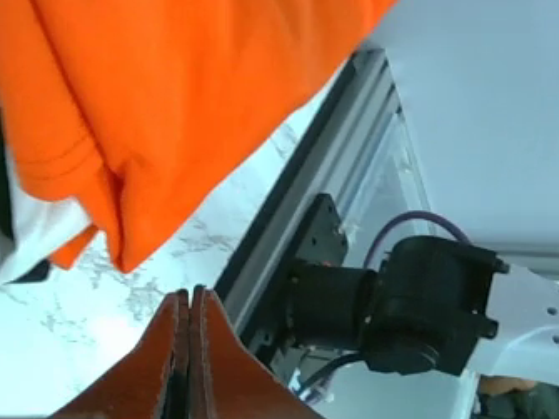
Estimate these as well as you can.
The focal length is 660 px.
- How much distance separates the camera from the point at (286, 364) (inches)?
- 19.6 in.
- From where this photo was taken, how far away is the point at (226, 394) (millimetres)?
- 85 mm.
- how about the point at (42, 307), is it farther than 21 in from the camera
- No.
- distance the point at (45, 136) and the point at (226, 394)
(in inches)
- 5.3 in.
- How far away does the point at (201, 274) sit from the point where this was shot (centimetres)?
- 42.8 cm.
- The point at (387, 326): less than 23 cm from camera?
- No.
